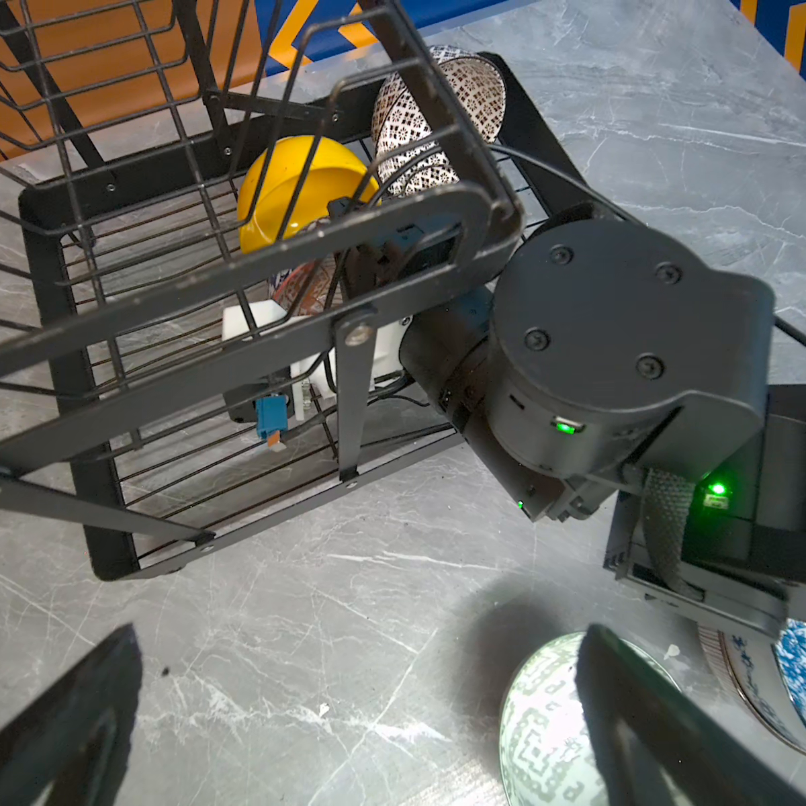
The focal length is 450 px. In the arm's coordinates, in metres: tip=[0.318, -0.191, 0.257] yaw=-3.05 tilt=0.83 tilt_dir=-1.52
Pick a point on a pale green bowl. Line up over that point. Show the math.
Pale green bowl: pixel (536, 718)
Going straight down, the gripper lands at: (344, 600)
Offset right in the picture: about 0.129 m
Offset up in the picture: about -0.068 m
Picture right, in the arm's axes = (cos(yaw), sin(yaw)) = (cos(-3.05), sin(-3.05)) = (-0.996, -0.091)
Picture up, in the arm's axes = (-sin(yaw), cos(yaw)) = (0.091, -0.996)
Move = offset right * picture right + offset up * picture up = 0.129 * (-0.996, -0.091) + (-0.068) * (0.091, -0.996) = (-0.135, 0.056) m
Goal = tip + move = (0.318, -0.191) + (-0.135, 0.056) = (0.183, -0.135) m
Length of the move = sqrt((-0.135)^2 + 0.056^2) = 0.146 m
Already lined up (within 0.02 m)? 0.146 >= 0.02, so no
